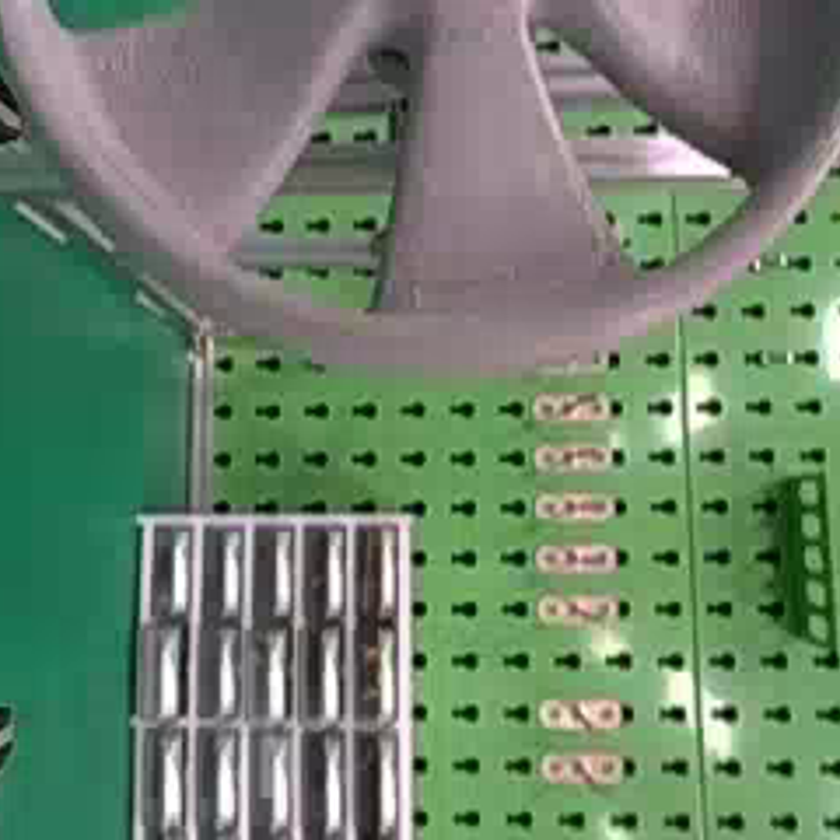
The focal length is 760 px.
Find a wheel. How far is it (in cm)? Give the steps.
Pixel: (481, 341)
Endpoints: (75, 187), (817, 187)
Size in the image = 817 - 75 = 742 px
Actual size ~ 22.3 cm
Depth = focal length * actual size / size in the image = 760 * 22.3 / 742 = 22.8 cm
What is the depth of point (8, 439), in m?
0.444
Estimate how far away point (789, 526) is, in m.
0.731
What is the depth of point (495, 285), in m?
0.245
